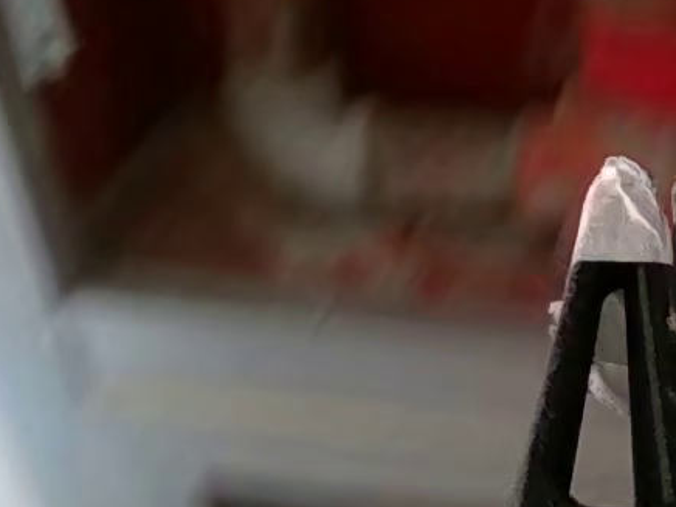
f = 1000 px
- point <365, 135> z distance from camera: 37.0 cm
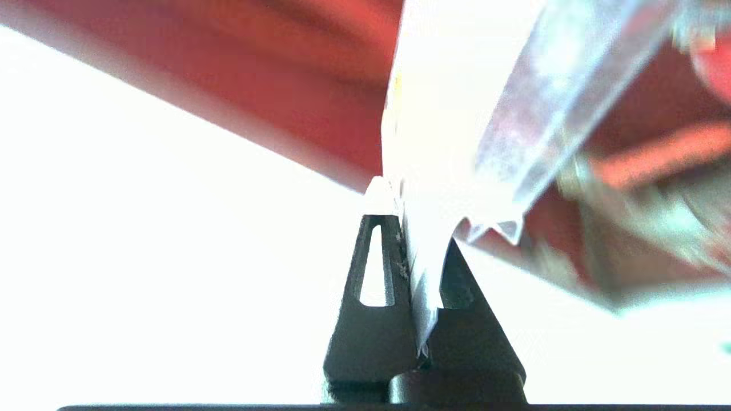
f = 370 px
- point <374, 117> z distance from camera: 32.6 cm
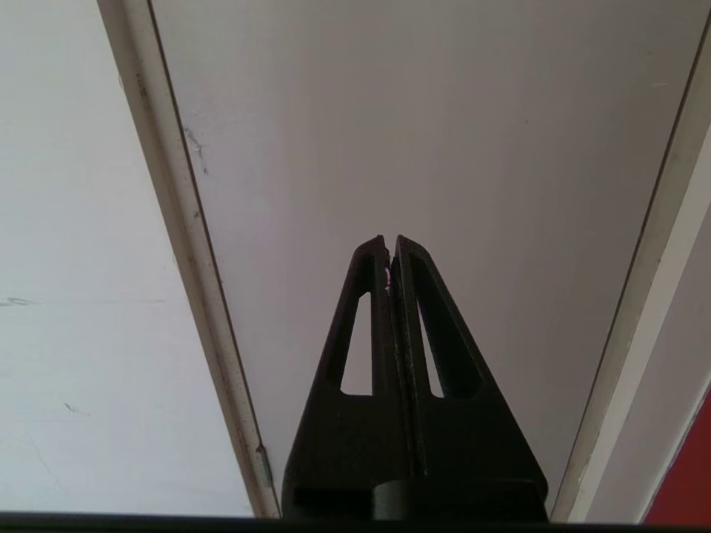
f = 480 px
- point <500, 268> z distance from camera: 59.6 cm
